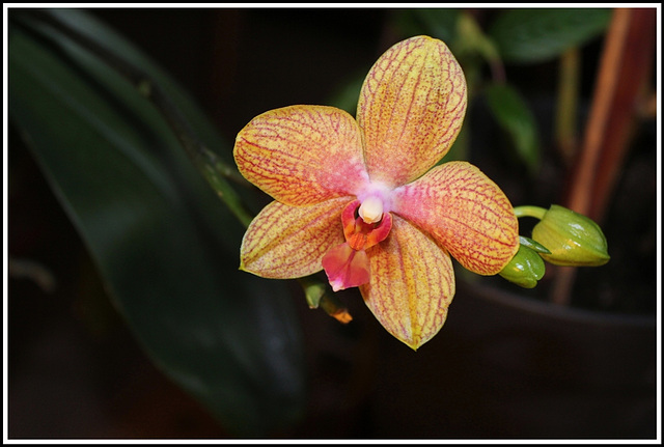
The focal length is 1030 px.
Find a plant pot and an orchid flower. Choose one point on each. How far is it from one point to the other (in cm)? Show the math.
Plant pot: pixel (520, 373), depth ≈ 32.4 cm
Orchid flower: pixel (377, 192), depth ≈ 23.0 cm
Difference across the image ≈ 7.3 cm
Depth difference = 32.4 − 23.0 = 9.4 cm
Straight-line distance = √(difference across the image² + depth difference²) = √(7.3² + 9.4²) = 11.9 cm
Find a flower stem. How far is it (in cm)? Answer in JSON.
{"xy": [192, 147], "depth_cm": 23.2}
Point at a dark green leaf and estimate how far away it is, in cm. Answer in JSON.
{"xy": [156, 228], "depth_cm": 29.0}
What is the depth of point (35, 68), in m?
0.283
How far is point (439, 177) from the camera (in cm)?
22.4
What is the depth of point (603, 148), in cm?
34.5
